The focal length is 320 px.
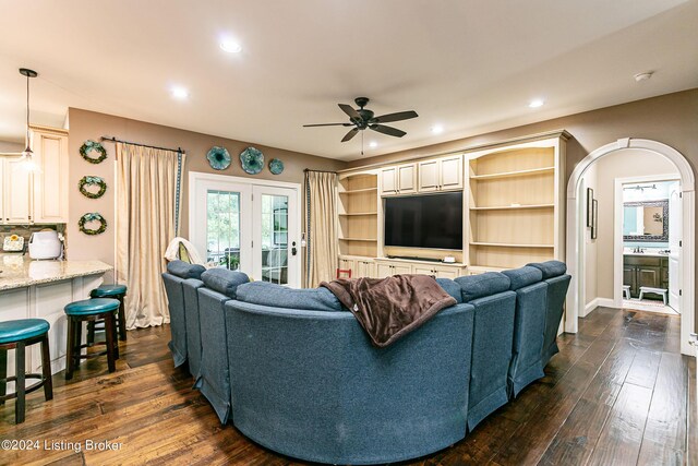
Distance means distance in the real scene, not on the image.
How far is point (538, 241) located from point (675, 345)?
5.79 ft

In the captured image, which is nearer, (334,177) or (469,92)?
(469,92)

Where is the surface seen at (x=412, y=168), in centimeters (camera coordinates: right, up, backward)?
(110, 111, -546)

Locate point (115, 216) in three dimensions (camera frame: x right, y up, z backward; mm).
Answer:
(-3058, 214, -4145)

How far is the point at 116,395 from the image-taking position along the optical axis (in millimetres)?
2535

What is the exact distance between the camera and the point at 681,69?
115 inches

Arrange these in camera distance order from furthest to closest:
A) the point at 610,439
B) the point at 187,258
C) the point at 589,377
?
1. the point at 187,258
2. the point at 589,377
3. the point at 610,439

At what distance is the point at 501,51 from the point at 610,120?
7.40 feet

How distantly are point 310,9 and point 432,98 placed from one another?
192cm

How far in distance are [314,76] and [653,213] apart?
7274 millimetres

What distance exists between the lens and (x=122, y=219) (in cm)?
412

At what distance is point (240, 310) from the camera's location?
1.89 meters

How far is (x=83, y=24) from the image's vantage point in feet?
7.44

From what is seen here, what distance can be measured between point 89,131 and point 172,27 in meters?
2.62

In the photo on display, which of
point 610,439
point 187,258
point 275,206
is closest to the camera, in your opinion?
point 610,439

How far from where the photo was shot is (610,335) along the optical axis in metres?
3.95

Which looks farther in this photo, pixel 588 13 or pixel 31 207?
pixel 31 207

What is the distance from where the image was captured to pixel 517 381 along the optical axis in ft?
8.23

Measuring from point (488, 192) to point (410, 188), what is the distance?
4.07 ft

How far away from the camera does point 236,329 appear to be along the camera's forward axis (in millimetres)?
1964

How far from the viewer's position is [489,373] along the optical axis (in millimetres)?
2211

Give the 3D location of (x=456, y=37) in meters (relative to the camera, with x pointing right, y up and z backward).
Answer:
(0.82, 1.49, -2.42)

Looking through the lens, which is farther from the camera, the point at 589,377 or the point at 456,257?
the point at 456,257
